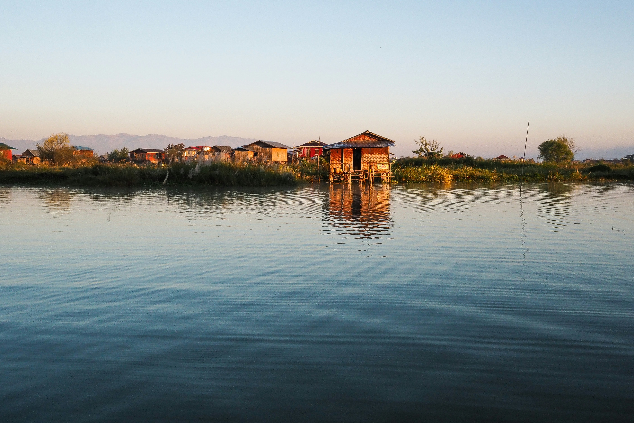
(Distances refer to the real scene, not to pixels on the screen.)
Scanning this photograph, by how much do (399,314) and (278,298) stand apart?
1406 millimetres

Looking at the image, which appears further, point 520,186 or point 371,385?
point 520,186

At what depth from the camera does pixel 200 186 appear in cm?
3155

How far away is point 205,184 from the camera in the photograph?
106ft

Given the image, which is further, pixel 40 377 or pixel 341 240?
pixel 341 240

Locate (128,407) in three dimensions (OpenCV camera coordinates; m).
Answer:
(-1.20, 1.25, 3.22)

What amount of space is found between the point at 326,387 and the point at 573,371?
73.9 inches

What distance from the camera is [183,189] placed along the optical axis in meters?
29.0

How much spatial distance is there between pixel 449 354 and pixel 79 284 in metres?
4.71

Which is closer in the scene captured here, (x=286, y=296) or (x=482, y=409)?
(x=482, y=409)

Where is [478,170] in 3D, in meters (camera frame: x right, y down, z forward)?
(15.96, -4.00, 50.00)

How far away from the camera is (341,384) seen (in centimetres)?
355

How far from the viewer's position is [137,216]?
14.7 meters

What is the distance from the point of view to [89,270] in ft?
23.8

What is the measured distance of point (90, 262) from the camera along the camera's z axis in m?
7.82

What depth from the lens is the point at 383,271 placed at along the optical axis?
7.32 metres

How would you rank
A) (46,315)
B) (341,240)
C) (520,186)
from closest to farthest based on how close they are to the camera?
(46,315) < (341,240) < (520,186)

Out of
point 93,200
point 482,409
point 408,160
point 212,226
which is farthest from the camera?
point 408,160

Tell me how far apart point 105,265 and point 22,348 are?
3515 mm

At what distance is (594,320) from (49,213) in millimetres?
14984

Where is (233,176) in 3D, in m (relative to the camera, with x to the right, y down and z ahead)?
(-5.37, -2.21, 32.38)

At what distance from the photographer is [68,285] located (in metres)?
6.37

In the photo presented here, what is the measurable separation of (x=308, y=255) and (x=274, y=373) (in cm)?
482
